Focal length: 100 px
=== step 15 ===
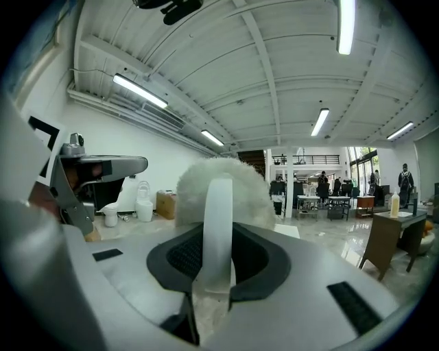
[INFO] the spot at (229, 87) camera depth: 1.7 m
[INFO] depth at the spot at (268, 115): 2.4 m
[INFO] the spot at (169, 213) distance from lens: 2.5 m
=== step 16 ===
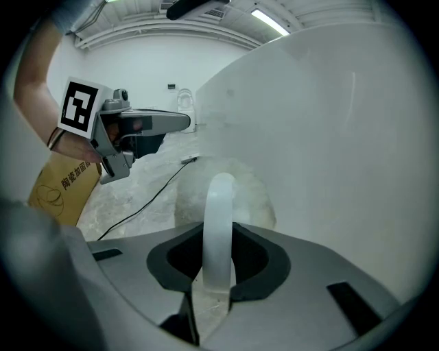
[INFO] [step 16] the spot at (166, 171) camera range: 0.8 m
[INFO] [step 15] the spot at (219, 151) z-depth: 5.2 m
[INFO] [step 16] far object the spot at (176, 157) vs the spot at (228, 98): the spot at (176, 157)
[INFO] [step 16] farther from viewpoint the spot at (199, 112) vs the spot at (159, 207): the spot at (199, 112)
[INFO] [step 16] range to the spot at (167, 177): 0.7 m
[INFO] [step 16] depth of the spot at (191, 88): 2.2 m
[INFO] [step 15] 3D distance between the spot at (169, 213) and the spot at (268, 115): 3.7 m
